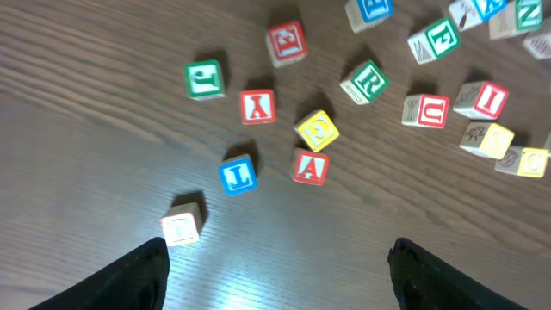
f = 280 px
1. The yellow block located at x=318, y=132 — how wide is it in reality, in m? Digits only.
0.030
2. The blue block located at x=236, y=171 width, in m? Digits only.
0.031
